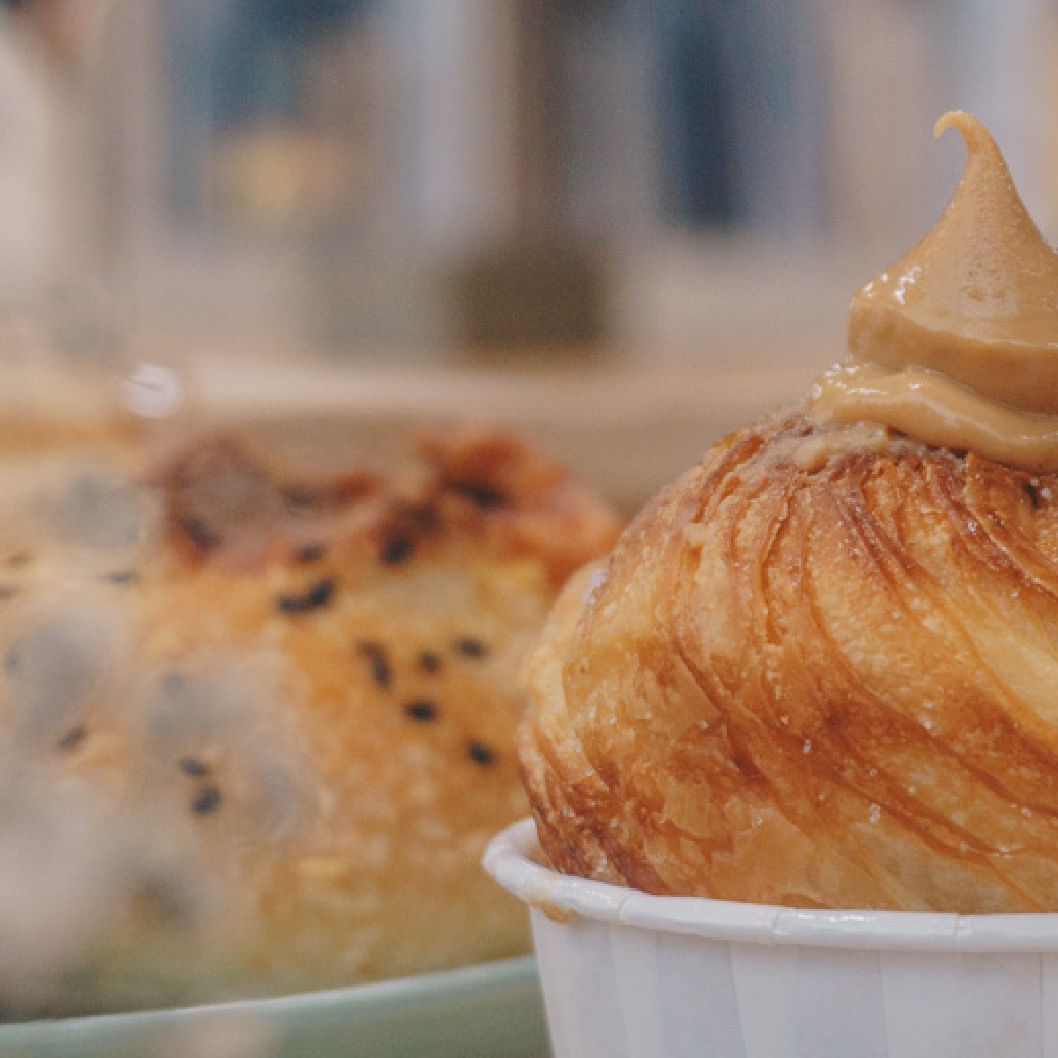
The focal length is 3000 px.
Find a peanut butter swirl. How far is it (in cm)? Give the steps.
Pixel: (979, 338)
Edges: (938, 121), (1028, 468)
Span in the image = √((1028 - 938)² + (468 - 121)²) = 358 px
Real span ≈ 2.9 cm
Depth = focal length · real span / span in the image = 3000 · 2.9 / 358 = 24.3 cm
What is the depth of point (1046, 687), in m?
0.227
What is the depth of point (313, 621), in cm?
29.5
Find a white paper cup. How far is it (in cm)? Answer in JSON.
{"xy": [975, 1056], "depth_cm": 22.6}
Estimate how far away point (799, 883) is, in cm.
23.2
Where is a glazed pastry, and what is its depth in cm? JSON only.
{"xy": [973, 632], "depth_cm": 22.9}
